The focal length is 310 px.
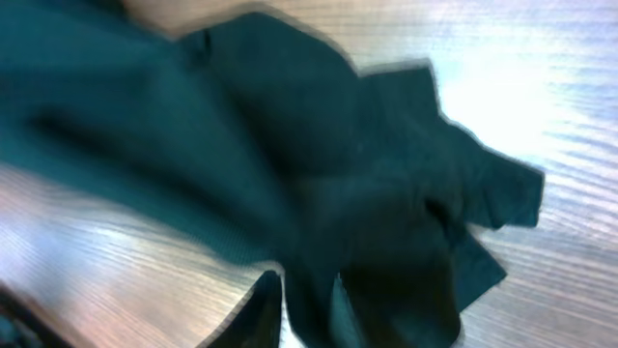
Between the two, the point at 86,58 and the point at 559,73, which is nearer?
the point at 559,73

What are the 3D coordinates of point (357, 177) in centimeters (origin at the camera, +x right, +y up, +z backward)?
(3.9, -0.4, -24.1)

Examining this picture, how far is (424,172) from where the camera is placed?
0.22 metres

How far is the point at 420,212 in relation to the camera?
219 millimetres

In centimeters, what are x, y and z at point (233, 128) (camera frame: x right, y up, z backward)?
(-6.4, 3.9, -27.3)

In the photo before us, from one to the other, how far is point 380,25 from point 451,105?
0.271 ft

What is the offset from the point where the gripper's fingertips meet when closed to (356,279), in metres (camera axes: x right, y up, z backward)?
(0.037, -0.042, -0.131)

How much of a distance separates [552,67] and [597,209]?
9.1 cm

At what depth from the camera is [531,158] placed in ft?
0.65

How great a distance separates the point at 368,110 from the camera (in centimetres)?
23.8

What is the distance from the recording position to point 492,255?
206mm

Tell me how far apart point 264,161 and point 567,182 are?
212 millimetres

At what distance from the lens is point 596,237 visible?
184 mm

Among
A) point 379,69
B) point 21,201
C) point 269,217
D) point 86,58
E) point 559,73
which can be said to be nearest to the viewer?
point 559,73

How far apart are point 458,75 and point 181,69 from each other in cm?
23.4

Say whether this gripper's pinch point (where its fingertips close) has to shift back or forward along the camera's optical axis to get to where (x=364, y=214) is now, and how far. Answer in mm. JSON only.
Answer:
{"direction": "forward", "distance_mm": 136}

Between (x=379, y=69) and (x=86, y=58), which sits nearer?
(x=379, y=69)

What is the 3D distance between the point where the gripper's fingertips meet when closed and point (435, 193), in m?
0.15

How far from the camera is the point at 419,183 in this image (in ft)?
0.72

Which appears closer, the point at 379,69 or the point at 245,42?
the point at 379,69

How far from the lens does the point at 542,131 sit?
0.645 ft

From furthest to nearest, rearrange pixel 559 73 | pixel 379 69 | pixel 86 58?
pixel 86 58 > pixel 379 69 > pixel 559 73

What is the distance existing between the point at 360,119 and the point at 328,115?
2.6 centimetres

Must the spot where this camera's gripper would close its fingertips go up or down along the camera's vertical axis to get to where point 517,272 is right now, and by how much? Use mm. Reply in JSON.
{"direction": "down", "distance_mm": 29}

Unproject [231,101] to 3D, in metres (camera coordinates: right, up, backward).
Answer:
(-0.066, 0.063, -0.277)

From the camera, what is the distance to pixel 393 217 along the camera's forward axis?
223 millimetres

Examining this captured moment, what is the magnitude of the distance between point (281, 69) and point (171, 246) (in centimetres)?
20.9
